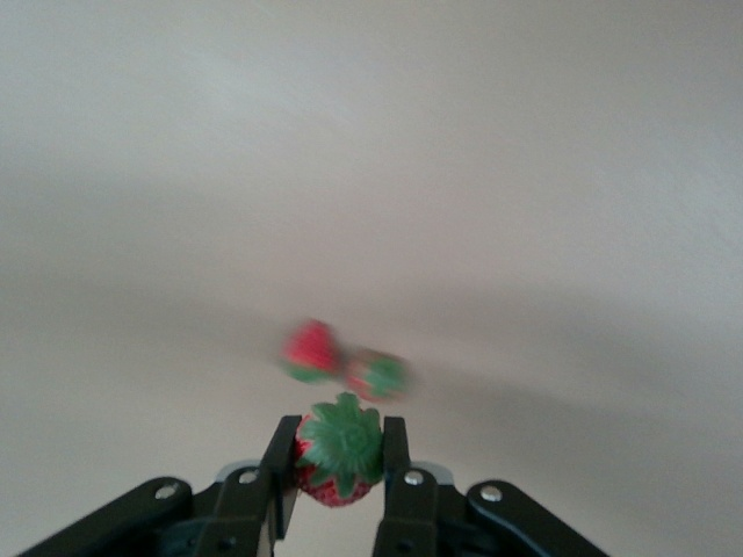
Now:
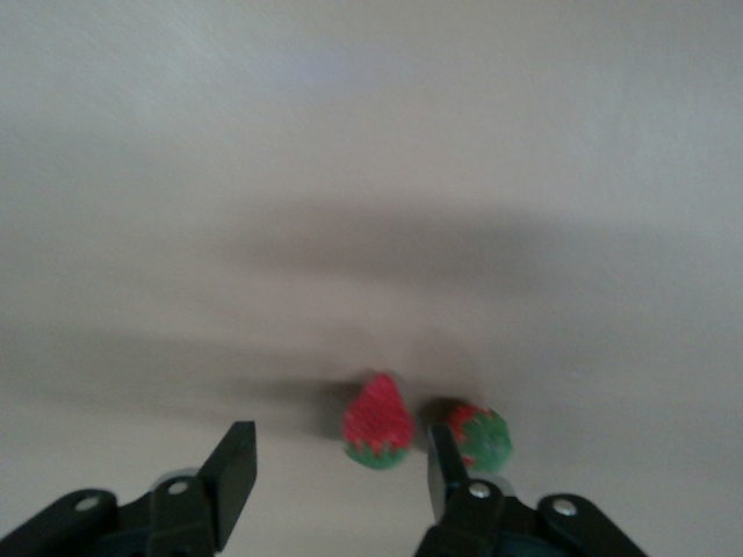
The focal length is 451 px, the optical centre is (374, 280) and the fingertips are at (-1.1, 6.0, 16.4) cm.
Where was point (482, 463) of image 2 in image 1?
[377, 389]
